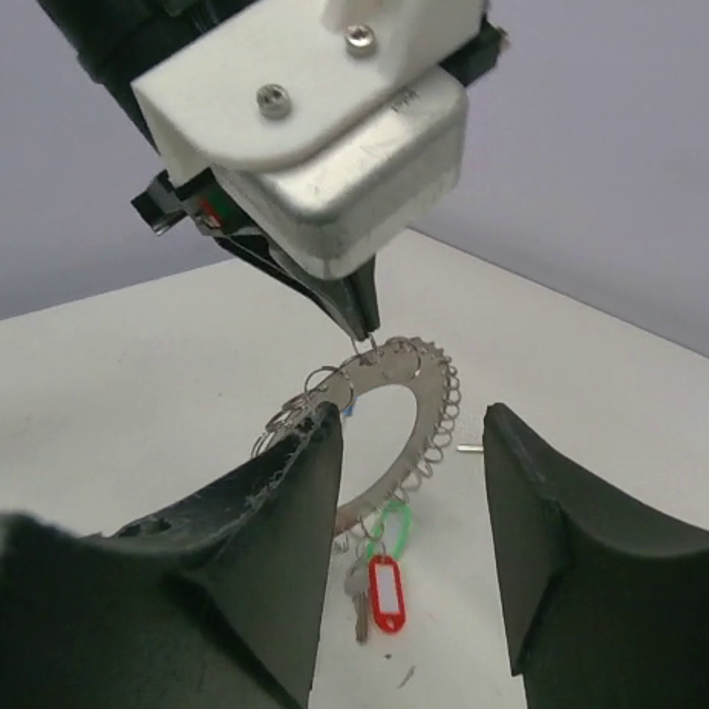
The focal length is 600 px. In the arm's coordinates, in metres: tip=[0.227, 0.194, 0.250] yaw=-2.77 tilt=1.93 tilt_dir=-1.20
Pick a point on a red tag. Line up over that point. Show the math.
Red tag: pixel (383, 570)
Where the gripper would land: (413, 416)
Offset right in the image: about -0.022 m
Offset up in the image: about 0.146 m (as if seen from straight overhead; perspective puts the point's pixel below the landing spot)
Image right, in the arm's axes = (cos(yaw), sin(yaw)) = (cos(-2.77), sin(-2.77)) = (-0.932, -0.363)
Image up, in the arm's axes = (-sin(yaw), cos(yaw)) = (0.363, -0.932)
Move = offset right * image right + offset up * image up = -0.022 * (-0.932, -0.363) + 0.146 * (0.363, -0.932) = (0.074, -0.128) m
Target = tip + move = (0.227, 0.194) + (0.074, -0.128) = (0.301, 0.066) m
Distance to move = sqrt(0.074^2 + (-0.128)^2) = 0.148 m
Lined up already (within 0.02 m)? 0.148 >= 0.02, so no
